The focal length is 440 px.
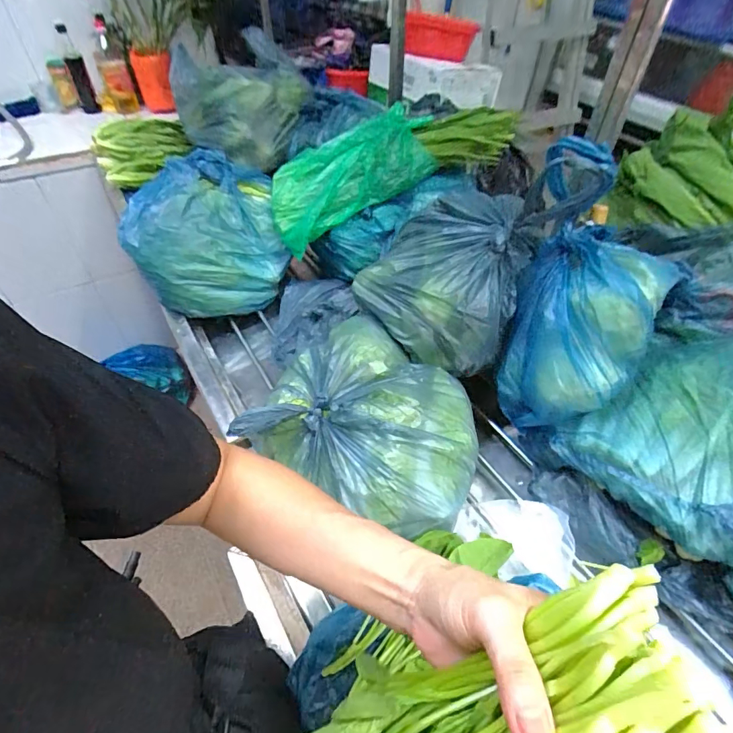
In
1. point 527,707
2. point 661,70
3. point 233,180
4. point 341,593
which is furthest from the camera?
point 661,70

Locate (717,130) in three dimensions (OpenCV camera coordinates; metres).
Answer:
(0.582, -0.388, 0.760)

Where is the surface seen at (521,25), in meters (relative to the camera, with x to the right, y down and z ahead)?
(0.640, -1.403, 1.916)

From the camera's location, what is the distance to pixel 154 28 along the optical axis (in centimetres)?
140.1

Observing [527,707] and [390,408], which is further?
[390,408]

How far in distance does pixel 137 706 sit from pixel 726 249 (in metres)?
0.901

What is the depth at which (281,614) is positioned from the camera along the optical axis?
1.957 ft

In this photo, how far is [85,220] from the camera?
1.327 meters

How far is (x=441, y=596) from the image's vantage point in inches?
8.78

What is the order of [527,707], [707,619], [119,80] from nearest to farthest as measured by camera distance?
[527,707], [707,619], [119,80]

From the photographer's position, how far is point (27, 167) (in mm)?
1269

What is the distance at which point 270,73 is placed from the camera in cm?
110.6

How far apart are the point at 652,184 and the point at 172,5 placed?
4.568 feet

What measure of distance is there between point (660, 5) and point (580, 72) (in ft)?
5.594

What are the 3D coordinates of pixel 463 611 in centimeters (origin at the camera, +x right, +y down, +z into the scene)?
(4.7, 11.9, 20.6)

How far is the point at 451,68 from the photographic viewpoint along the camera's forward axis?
1273 millimetres

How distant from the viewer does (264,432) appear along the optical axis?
50.9 cm

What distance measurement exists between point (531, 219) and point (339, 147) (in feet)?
1.362

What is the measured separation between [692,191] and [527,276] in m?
0.443

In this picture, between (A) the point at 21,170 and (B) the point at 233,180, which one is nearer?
(B) the point at 233,180

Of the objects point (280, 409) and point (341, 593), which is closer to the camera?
point (341, 593)

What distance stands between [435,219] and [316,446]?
32.3 cm

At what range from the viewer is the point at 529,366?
525 mm
